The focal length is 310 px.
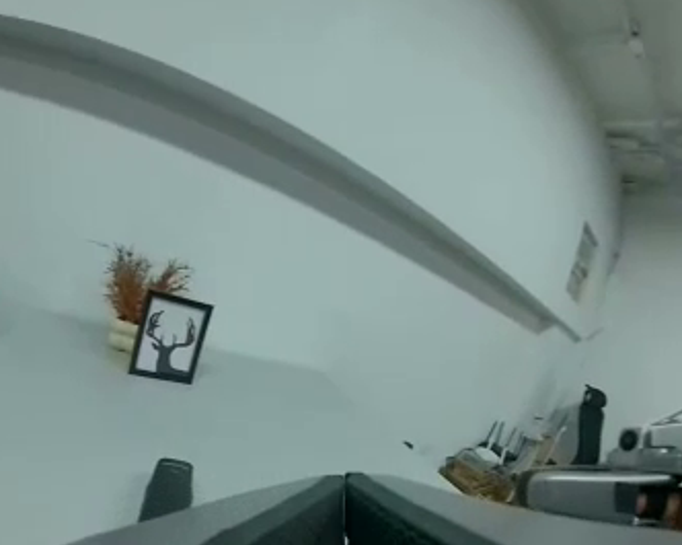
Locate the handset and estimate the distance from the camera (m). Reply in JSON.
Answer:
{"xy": [169, 488], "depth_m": 0.259}

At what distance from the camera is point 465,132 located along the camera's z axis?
115.9 cm

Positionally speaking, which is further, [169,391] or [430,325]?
[430,325]

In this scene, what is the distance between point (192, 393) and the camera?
60.3 centimetres

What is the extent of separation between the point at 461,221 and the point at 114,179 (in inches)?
45.90

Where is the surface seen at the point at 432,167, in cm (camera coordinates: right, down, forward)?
(32.2, -38.1, 108.8)

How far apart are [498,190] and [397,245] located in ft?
1.783

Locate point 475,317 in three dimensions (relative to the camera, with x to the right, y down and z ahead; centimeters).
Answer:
(72.2, 22.6, 156.6)

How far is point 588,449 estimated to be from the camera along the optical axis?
1662 mm

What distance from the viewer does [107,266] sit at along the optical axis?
0.748 m

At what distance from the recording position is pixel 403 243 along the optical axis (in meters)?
1.244

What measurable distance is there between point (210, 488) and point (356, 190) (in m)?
0.987

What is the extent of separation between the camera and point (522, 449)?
171.5cm

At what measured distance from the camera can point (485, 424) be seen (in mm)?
1842

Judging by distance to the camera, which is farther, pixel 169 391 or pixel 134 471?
pixel 169 391

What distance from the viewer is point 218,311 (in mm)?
919

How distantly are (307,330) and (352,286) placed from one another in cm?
23.3

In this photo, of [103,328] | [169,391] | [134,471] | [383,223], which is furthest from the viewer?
[383,223]
